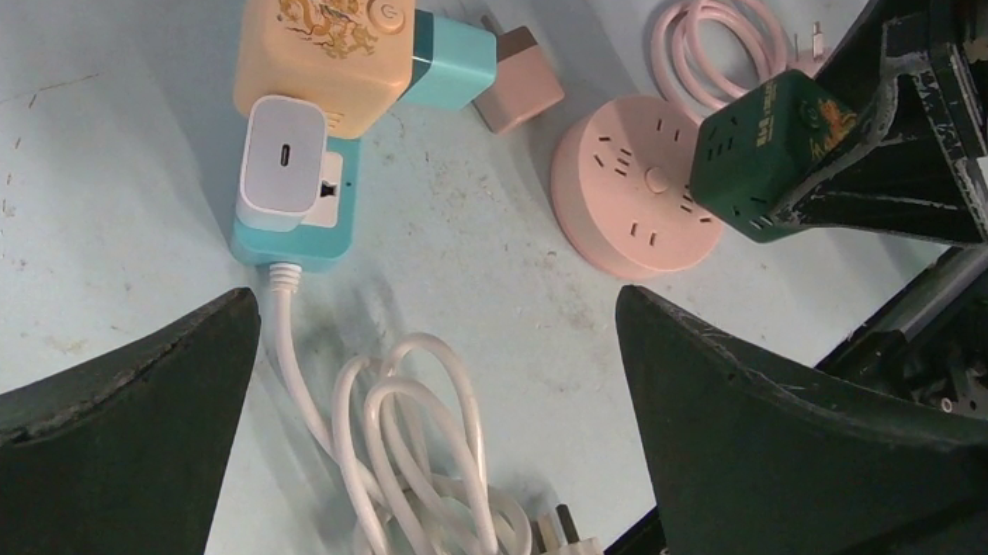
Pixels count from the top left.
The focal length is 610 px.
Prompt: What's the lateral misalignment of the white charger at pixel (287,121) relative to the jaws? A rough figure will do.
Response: left 5 centimeters

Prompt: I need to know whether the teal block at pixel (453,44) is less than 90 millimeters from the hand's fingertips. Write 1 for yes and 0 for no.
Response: 0

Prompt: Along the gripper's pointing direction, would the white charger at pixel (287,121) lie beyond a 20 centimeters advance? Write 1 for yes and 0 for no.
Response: 0

